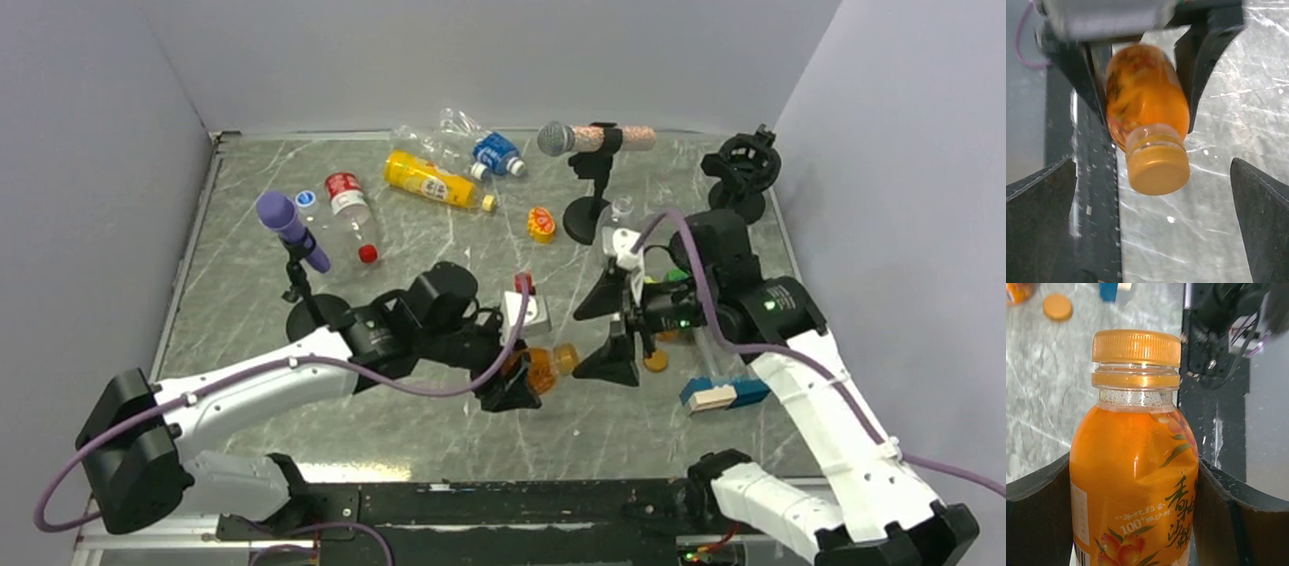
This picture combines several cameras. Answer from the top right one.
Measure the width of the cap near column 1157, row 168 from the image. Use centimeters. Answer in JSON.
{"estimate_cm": 3.7}
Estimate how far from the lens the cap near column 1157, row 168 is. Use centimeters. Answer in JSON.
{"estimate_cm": 16.4}
